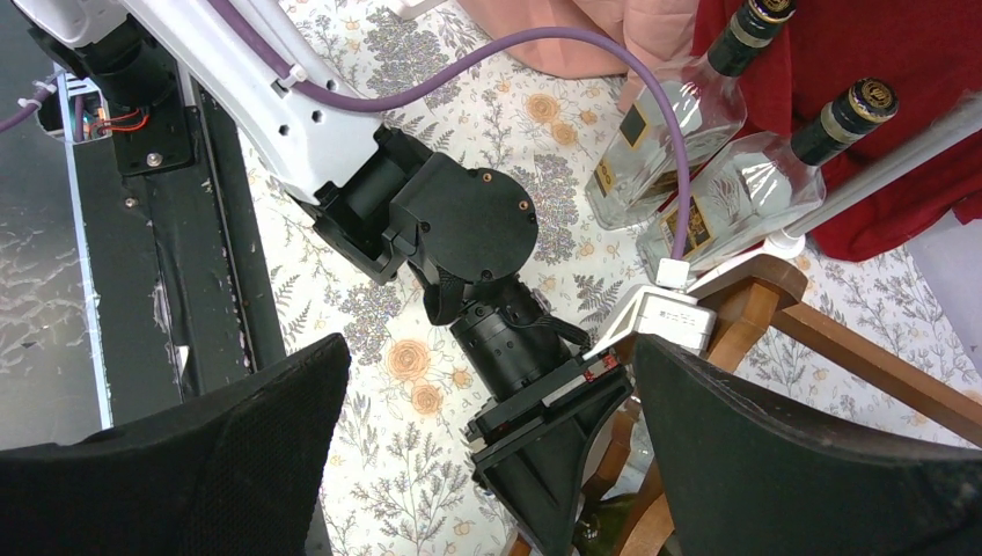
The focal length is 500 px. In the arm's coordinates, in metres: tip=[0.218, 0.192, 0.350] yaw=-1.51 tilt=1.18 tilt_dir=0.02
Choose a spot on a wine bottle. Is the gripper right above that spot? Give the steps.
Wine bottle: at (759, 185)
Going straight down, the gripper lands at: (457, 412)
Offset right in the picture: about 0.210 m
Offset up in the picture: about 0.151 m
Picture right, in the arm's axes = (cos(yaw), sin(yaw)) = (cos(-1.51), sin(-1.51)) = (0.061, -0.998)
Picture up, in the arm's axes = (-sin(yaw), cos(yaw)) = (0.998, 0.061)
Move = offset right * picture right + offset up * picture up = 0.210 * (0.061, -0.998) + 0.151 * (0.998, 0.061) = (0.164, -0.200) m
New position = tip + move = (0.218, 0.192) + (0.164, -0.200) = (0.382, -0.008) m
Length of the move = sqrt(0.164^2 + (-0.200)^2) = 0.259 m
Lined up (within 0.02 m)? 0.259 >= 0.02, so no
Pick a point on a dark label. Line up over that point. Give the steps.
Dark label: at (636, 124)
Going straight down, the gripper lands at: (457, 412)
Offset right in the picture: about 0.140 m
Offset up in the picture: about 0.227 m
Picture right, in the arm's axes = (cos(yaw), sin(yaw)) = (cos(-1.51), sin(-1.51)) = (0.061, -0.998)
Picture up, in the arm's axes = (-sin(yaw), cos(yaw)) = (0.998, 0.061)
Move = offset right * picture right + offset up * picture up = 0.140 * (0.061, -0.998) + 0.227 * (0.998, 0.061) = (0.235, -0.126) m
New position = tip + move = (0.218, 0.192) + (0.235, -0.126) = (0.453, 0.066) m
Length of the move = sqrt(0.235^2 + (-0.126)^2) = 0.267 m
Already lined up (within 0.02 m)? 0.267 >= 0.02, so no
